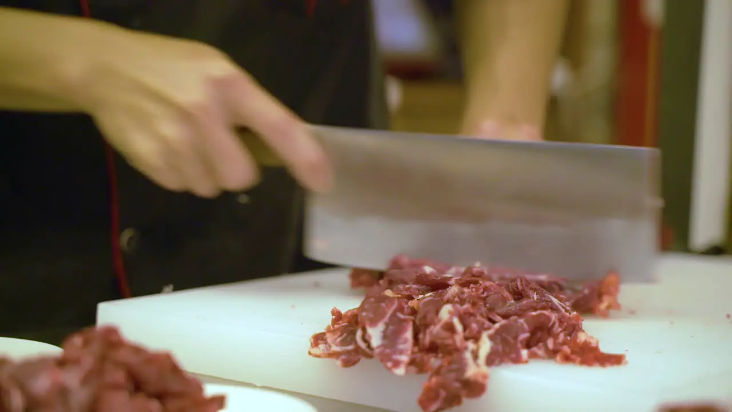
Relative to the camera, the cleaver sits at a depth of 27.8 in.
